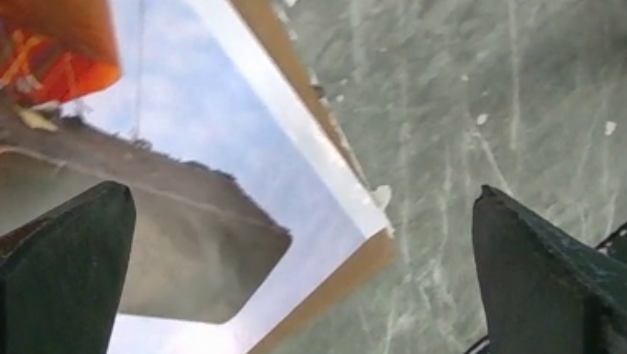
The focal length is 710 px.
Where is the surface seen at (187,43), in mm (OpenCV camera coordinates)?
(-60, -65, 339)

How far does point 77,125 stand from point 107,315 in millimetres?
212

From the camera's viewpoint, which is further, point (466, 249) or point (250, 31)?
point (466, 249)

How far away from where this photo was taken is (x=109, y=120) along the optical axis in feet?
1.096

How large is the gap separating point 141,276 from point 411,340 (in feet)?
0.580

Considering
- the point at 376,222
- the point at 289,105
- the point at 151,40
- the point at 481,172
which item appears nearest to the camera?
the point at 151,40

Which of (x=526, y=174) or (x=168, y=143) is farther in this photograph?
(x=526, y=174)

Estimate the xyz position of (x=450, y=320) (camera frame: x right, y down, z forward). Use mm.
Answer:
(87, 90, 454)

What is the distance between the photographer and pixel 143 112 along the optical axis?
33.9cm

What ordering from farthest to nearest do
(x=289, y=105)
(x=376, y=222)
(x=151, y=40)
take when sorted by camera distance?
1. (x=376, y=222)
2. (x=289, y=105)
3. (x=151, y=40)

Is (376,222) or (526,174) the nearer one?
(376,222)

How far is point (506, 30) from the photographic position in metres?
0.417

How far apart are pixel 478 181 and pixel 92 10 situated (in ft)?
0.808

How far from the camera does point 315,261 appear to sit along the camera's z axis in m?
0.395

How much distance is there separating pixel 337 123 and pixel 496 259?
26.4cm

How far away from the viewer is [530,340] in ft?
0.356

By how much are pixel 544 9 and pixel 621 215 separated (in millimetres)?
165

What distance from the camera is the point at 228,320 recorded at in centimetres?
38.4

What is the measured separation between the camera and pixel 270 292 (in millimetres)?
389

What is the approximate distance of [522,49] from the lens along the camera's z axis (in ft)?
1.398

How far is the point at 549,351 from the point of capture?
9.9 cm

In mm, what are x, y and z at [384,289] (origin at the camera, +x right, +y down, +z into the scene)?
(43, 66, 428)

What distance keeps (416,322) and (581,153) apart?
157 millimetres
